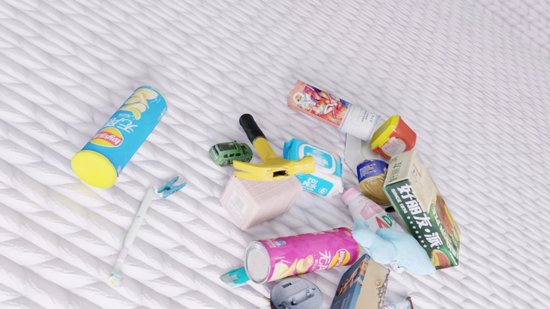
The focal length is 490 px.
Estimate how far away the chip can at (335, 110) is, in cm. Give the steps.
Opposite edges: (291, 90), (375, 130)
Physical size across the line of sight: about 22.0 cm
Size in pixels = sqrt((375 - 291)^2 + (130 - 90)^2) = 93 px
Depth = focal length * physical size / size in pixels = 490 * 22.0 / 93 = 115.9 cm
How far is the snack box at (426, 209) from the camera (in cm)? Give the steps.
Opposite edges: (394, 156), (453, 266)
Physical size across the line of sight: about 26.0 cm
Size in pixels = sqrt((453 - 394)^2 + (266 - 156)^2) = 125 px
Depth = focal length * physical size / size in pixels = 490 * 26.0 / 125 = 101.9 cm
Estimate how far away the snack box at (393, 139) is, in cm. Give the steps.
Opposite edges: (373, 151), (405, 123)
Physical size across the line of sight: about 10.0 cm
Size in pixels = sqrt((405 - 373)^2 + (151 - 123)^2) = 43 px
Depth = focal length * physical size / size in pixels = 490 * 10.0 / 43 = 114.0 cm
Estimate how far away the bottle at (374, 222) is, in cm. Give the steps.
Opposite edges: (347, 189), (405, 271)
Physical size across the line of sight: about 20.4 cm
Size in pixels = sqrt((405 - 347)^2 + (271 - 189)^2) = 100 px
Depth = focal length * physical size / size in pixels = 490 * 20.4 / 100 = 100.0 cm
